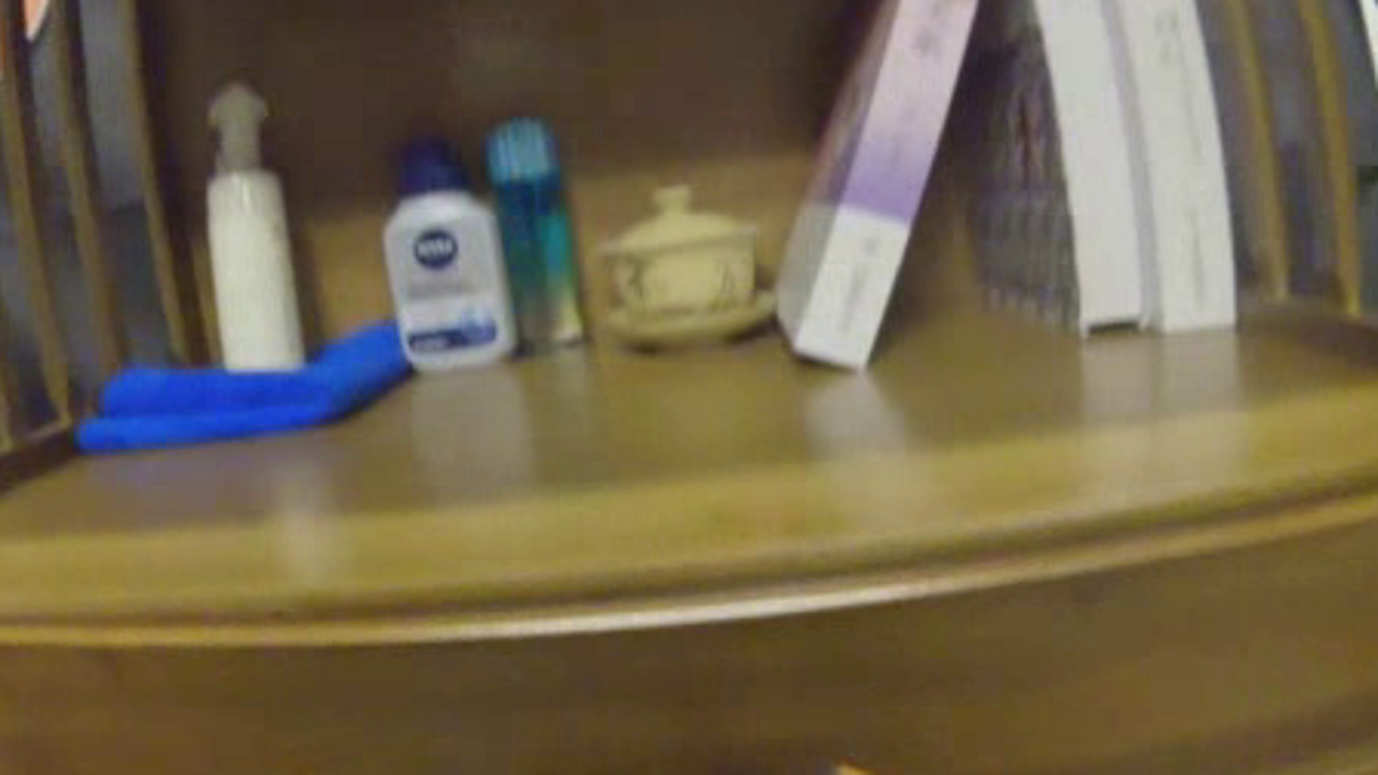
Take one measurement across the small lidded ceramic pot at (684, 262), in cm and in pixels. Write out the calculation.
Physical span: about 8.5 cm
Opposite edges: (599, 278), (757, 254)
Apparent span = sqrt((757 - 599)^2 + (278 - 254)^2) = 160 px
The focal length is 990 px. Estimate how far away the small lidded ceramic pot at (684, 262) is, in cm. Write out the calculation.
Distance from the camera = focal length * physical span / apparent span = 990 * 8.5 / 160 = 52.6 cm
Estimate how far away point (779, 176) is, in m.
0.561
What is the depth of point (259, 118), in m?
0.551
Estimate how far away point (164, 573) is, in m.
0.241
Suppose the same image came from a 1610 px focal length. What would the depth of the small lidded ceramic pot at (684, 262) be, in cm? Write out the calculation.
Distance from the camera = focal length * physical span / apparent span = 1610 * 8.5 / 160 = 85.5 cm
